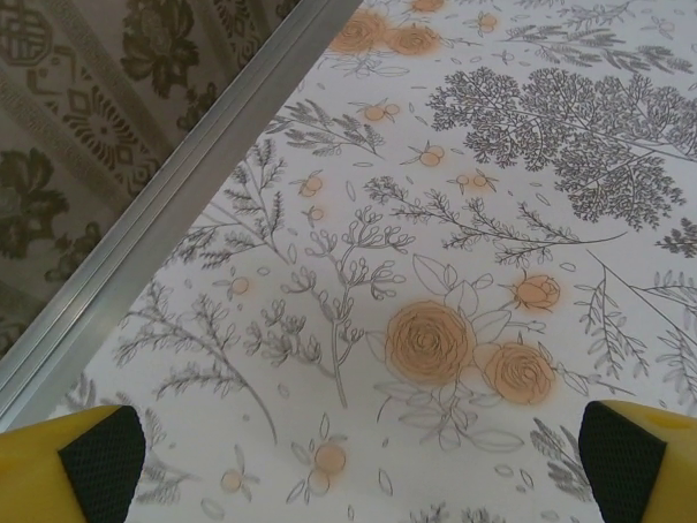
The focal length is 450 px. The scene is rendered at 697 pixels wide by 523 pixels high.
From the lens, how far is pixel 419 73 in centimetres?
28.3

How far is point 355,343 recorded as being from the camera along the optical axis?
0.685 feet

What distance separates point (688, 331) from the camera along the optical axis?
7.56 inches

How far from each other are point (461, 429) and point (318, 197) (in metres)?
0.14

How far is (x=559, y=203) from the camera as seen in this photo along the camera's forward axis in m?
0.23

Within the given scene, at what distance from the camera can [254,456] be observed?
19.2cm

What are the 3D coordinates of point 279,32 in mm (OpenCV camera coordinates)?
(-57, -190, 370)

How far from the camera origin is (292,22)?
0.36 meters

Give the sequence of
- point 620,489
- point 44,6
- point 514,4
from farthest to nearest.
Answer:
point 514,4 > point 44,6 > point 620,489

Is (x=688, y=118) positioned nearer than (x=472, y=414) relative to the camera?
No

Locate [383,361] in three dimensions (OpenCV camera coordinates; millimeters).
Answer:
(16, 45, 204)

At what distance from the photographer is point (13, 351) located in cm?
25.4

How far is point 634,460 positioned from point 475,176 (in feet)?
0.61

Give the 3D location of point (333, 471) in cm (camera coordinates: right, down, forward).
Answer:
(-0.6, 8.7, 18.6)

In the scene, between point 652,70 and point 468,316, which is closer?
point 468,316

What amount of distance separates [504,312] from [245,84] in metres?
0.24

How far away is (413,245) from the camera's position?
0.23m

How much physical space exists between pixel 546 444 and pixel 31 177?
29.8 centimetres

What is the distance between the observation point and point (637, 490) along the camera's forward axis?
0.08 m

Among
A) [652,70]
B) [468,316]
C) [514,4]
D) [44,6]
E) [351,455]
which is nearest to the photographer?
[351,455]

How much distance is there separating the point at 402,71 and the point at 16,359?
28.2 cm

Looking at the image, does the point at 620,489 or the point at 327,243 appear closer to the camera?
the point at 620,489

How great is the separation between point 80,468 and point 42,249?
0.25 m
